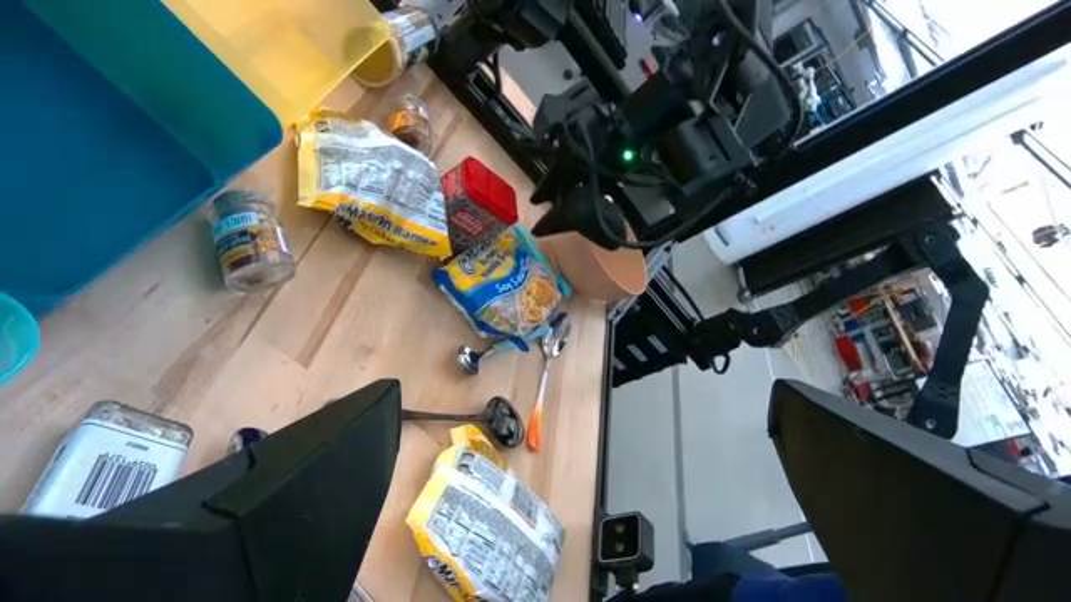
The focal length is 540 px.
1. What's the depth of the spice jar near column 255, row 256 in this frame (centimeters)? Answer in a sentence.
The distance from the camera to the spice jar near column 255, row 256 is 32.4 centimeters.
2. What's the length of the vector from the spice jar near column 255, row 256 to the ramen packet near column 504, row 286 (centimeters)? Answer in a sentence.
The estimated distance from the ramen packet near column 504, row 286 to the spice jar near column 255, row 256 is 23.3 centimeters.
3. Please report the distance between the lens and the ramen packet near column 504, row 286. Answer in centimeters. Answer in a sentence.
The ramen packet near column 504, row 286 appears at a camera distance of 51.2 centimeters.
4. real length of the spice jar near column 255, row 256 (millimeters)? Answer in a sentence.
From one end to the other, the spice jar near column 255, row 256 is roughly 64 millimeters.
